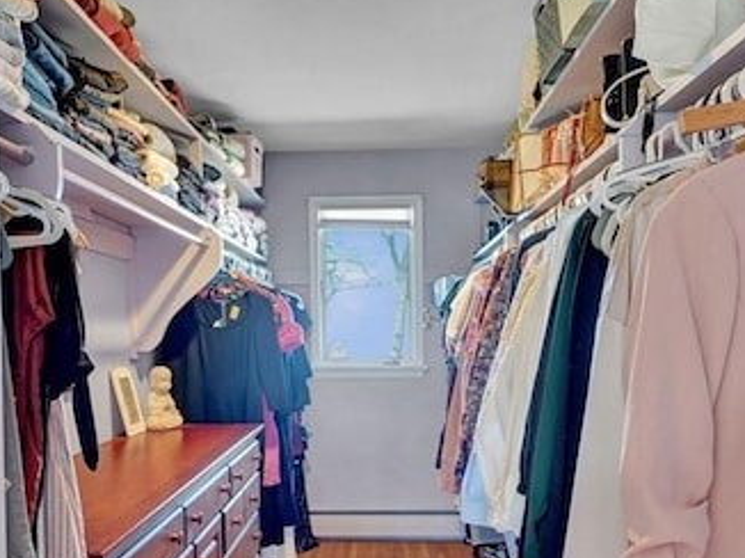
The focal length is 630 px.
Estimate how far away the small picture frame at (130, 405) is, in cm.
238.6
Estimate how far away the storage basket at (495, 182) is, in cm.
287.3
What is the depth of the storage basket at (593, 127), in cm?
182.7
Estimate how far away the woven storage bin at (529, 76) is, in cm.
230.9
